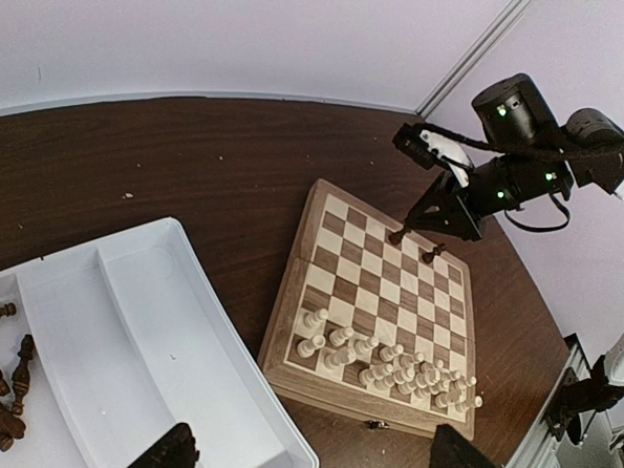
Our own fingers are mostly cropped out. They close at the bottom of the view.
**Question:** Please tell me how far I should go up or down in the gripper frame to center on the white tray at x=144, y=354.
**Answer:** The TCP, moving up or down in the gripper's own frame to center on the white tray at x=144, y=354, needs to go 0.103 metres down.

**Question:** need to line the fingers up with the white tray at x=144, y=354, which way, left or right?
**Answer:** Going by the photo, left.

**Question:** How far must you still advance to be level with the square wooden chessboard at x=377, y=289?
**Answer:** Around 0.308 metres to go.

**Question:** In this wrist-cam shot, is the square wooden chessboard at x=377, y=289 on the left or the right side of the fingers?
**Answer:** Right, judging by the image.

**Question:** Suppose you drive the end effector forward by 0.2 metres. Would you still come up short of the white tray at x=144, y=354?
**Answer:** nope

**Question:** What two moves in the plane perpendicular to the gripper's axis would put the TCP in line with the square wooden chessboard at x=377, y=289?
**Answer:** Move the gripper 0.076 metres to the right and 0.117 metres down.

